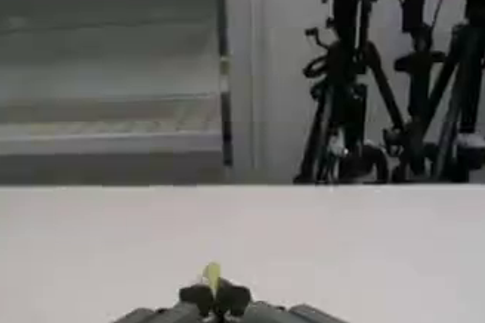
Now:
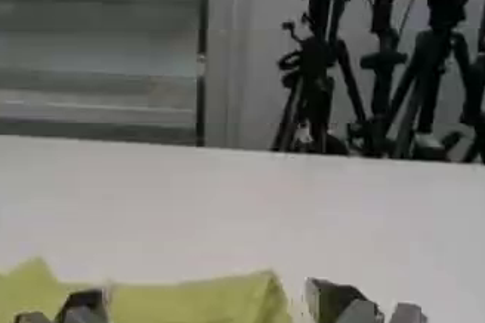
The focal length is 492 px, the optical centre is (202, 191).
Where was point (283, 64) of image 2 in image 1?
[308, 72]
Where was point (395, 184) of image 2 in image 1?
[463, 215]
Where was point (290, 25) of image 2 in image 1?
[314, 32]
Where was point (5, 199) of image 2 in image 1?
[25, 269]
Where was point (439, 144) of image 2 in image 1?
out of view
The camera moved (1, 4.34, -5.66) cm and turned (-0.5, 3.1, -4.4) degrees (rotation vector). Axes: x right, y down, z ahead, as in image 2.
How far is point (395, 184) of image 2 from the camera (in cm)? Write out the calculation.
In image 1: (463, 215)
Lens distortion: small
Without the rotation = (463, 215) rotated by (0.5, -3.1, 4.4) degrees = (427, 229)
Disparity in y = 229 - 184 = 45 px
Pixels from centre = 229 - 191 = 38 px
Depth = (focal length * move down - pixels from centre * move ahead) / disparity = (492 * 4.34 - 38 * (-5.66)) / 45 = (2135.28 - (-215.08)) / 45 = 2350.36 / 45 = 52.2 cm
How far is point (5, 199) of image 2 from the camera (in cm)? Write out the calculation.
In image 1: (25, 269)
Lens distortion: small
Without the rotation = (25, 269) rotated by (0.5, -3.1, 4.4) degrees = (-11, 251)
Disparity in y = 251 - 199 = 52 px
Pixels from centre = 251 - 191 = 60 px
Depth = (focal length * move down - pixels from centre * move ahead) / disparity = (492 * 4.34 - 60 * (-5.66)) / 52 = (2135.28 - (-339.6)) / 52 = 2474.88 / 52 = 47.6 cm
